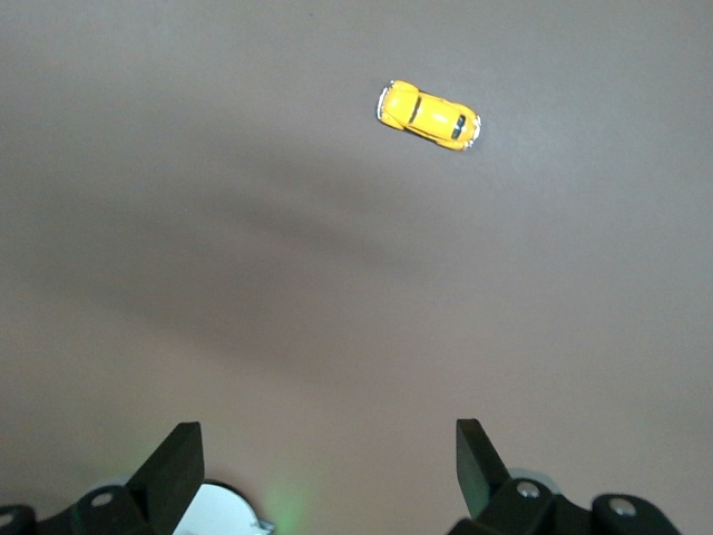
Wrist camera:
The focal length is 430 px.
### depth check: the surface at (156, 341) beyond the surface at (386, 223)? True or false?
True

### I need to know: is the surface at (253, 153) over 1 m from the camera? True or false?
False

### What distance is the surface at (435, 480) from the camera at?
Roughly 0.599 m

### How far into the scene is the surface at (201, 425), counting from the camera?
Roughly 0.623 m

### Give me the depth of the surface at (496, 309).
Roughly 0.521 m

